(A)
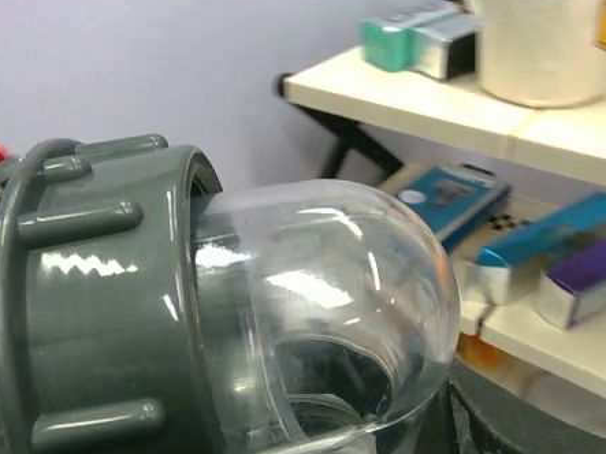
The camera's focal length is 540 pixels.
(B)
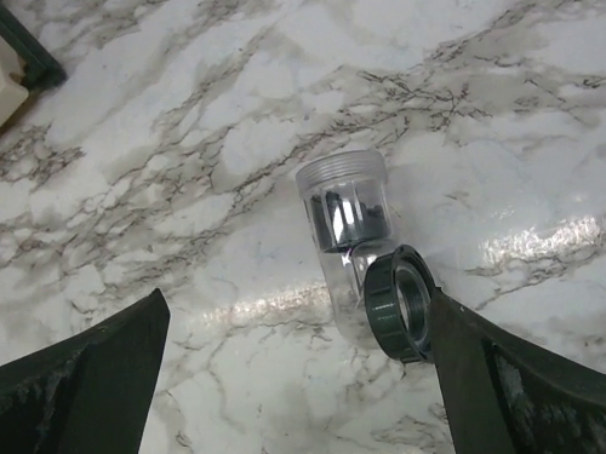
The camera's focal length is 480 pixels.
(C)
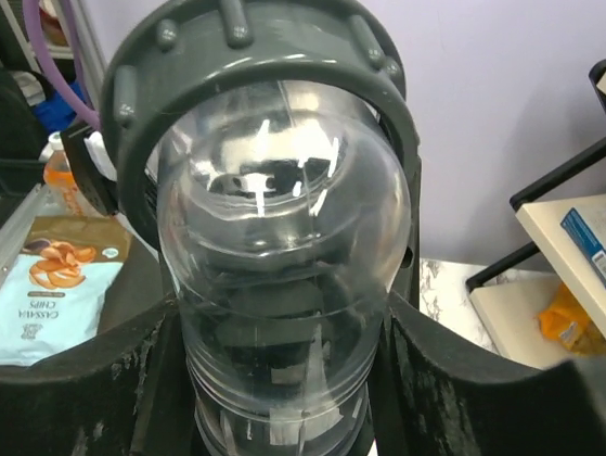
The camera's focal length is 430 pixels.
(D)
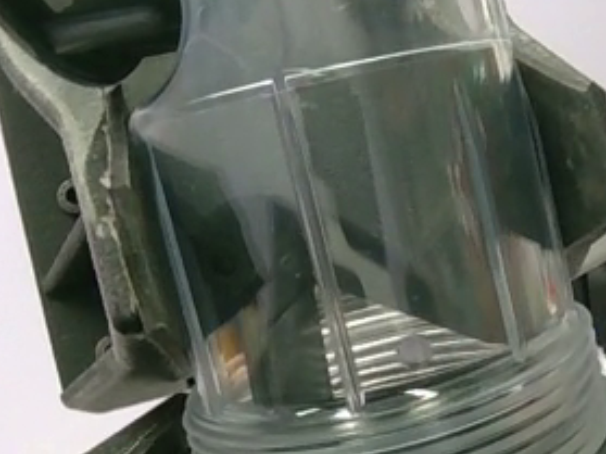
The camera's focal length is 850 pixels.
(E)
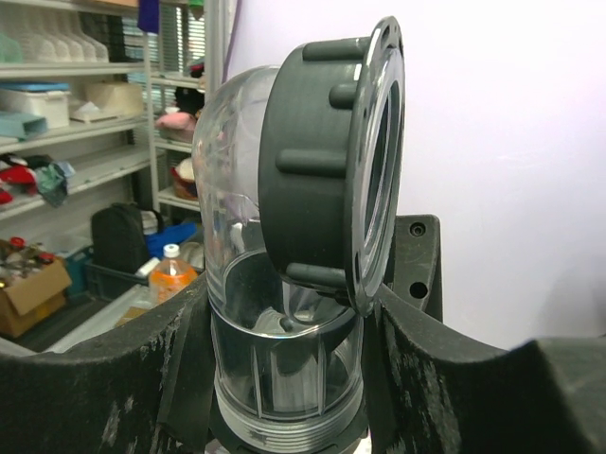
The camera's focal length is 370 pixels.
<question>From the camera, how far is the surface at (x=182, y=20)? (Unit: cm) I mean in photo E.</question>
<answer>236.0 centimeters.</answer>
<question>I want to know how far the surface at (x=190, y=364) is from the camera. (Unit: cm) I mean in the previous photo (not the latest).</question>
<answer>10.7 centimeters.</answer>
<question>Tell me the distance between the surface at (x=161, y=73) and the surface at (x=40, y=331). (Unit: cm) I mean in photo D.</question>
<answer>82.6 centimeters.</answer>
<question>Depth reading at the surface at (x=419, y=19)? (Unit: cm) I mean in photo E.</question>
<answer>54.1 centimeters.</answer>
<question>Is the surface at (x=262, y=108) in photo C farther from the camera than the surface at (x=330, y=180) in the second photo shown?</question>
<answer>No.</answer>
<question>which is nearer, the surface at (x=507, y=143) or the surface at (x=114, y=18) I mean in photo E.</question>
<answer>The surface at (x=507, y=143).</answer>
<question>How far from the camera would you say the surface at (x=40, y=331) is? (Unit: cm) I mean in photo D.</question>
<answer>88.8 centimeters.</answer>
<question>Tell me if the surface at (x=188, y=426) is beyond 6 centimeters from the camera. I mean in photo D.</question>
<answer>Yes.</answer>
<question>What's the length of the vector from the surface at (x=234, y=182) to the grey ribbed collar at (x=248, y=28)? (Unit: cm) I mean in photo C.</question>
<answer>2.9 centimeters.</answer>
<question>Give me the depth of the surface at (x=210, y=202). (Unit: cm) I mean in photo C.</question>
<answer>8.3 centimeters.</answer>
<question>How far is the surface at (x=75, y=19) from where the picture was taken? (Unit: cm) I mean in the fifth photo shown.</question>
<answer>209.0 centimeters.</answer>
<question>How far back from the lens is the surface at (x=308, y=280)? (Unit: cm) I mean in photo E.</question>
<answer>8.1 centimeters.</answer>
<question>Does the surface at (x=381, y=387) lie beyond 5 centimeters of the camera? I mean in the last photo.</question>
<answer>Yes.</answer>
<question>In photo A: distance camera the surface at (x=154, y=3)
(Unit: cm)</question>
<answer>55.4 centimeters.</answer>
